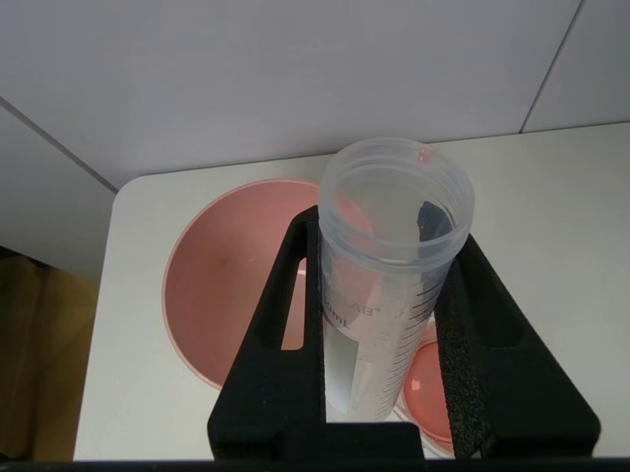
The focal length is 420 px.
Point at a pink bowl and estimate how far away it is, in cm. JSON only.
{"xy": [230, 238], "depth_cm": 33.2}
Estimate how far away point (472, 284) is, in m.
0.10
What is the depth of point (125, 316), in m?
0.36
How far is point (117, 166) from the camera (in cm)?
39.8
